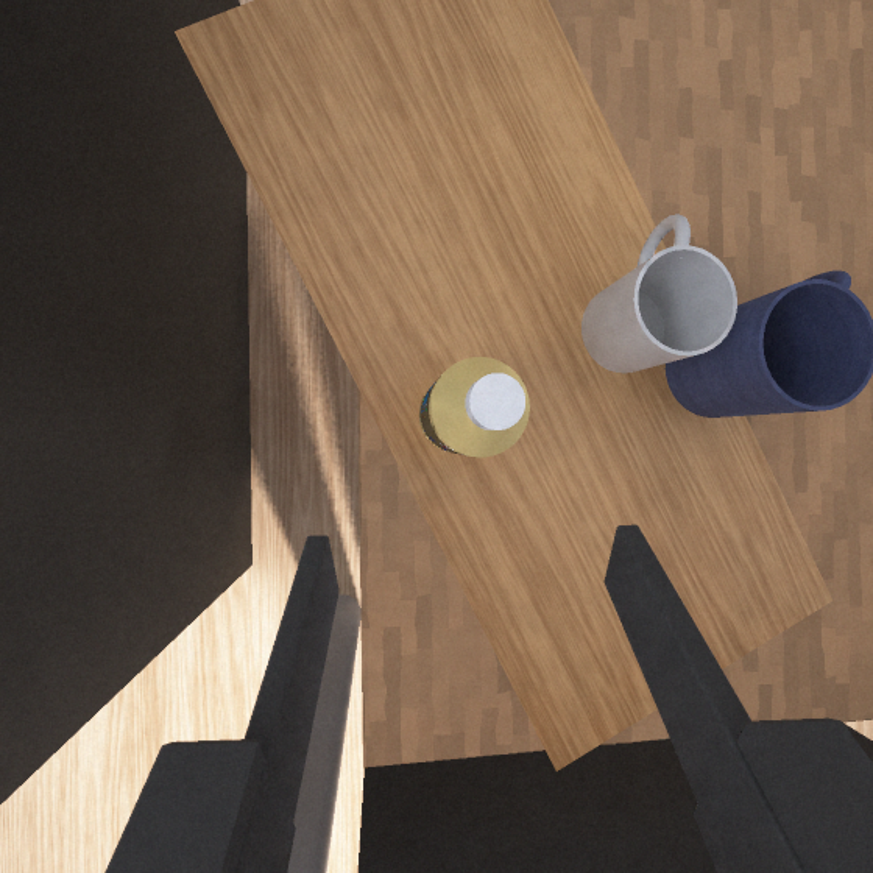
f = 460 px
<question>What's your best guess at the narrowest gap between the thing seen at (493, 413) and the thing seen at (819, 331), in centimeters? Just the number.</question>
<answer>16</answer>
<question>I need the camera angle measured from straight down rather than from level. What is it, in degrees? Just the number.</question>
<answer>6</answer>
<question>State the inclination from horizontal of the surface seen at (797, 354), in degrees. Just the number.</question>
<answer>90</answer>
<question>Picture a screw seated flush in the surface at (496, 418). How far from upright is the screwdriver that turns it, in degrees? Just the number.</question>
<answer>0</answer>
